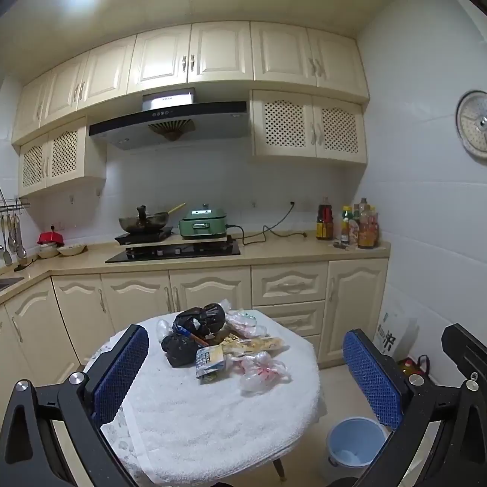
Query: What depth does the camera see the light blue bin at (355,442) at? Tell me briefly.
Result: Roughly 66cm.
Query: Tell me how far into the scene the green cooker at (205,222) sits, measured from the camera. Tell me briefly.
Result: Around 108cm.
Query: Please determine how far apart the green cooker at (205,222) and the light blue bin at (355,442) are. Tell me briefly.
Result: I'd say 118cm.
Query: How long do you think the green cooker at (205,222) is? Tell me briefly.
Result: 23cm.
